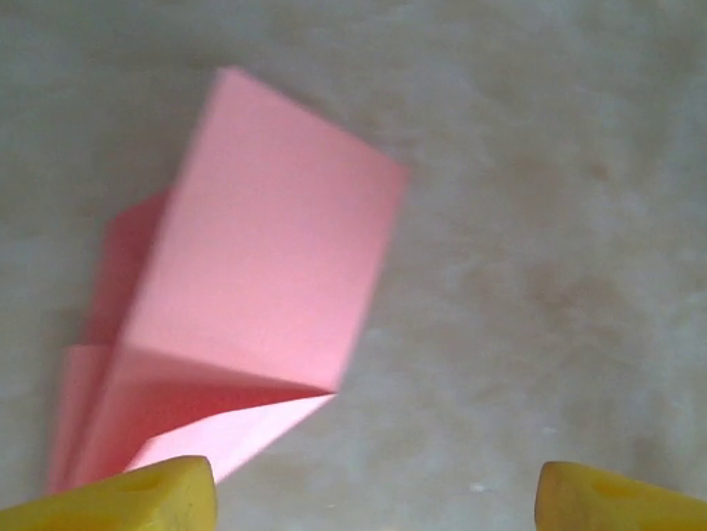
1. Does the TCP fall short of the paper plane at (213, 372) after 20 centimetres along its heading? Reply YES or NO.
NO
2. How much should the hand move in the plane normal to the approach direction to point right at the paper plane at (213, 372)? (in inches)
left: 2.3 and down: 1.7
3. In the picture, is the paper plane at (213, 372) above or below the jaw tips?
above
